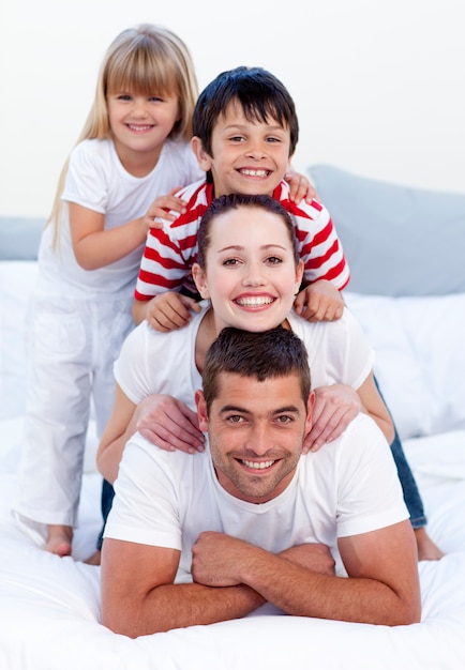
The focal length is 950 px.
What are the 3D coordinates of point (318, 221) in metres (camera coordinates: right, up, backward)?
(0.16, 0.21, -1.75)

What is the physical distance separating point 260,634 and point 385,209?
1719mm

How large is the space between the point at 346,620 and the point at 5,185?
80.3 inches

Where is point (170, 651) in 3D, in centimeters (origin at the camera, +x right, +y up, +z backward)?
(-9, -45, -135)

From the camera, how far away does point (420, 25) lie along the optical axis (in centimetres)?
297

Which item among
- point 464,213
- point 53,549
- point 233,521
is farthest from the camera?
point 464,213

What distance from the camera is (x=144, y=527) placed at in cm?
151

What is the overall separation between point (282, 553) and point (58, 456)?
28.7 inches

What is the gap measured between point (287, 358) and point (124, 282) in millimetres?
736

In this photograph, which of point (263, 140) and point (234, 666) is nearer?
point (234, 666)

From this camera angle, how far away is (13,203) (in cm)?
306

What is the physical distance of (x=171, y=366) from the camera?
1.69 metres

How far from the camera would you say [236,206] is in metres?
1.58

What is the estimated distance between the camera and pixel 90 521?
2244 mm

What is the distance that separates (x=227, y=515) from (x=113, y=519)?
19cm

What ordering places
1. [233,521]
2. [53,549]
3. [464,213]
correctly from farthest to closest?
[464,213], [53,549], [233,521]

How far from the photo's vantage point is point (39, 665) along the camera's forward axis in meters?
1.34

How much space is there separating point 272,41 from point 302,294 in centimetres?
150

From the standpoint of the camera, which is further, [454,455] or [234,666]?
[454,455]

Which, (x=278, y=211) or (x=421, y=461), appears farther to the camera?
(x=421, y=461)

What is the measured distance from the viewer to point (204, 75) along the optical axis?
2.94 meters

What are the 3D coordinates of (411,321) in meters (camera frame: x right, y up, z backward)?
(0.50, 0.04, -2.65)

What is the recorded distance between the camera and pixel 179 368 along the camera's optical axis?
5.55ft
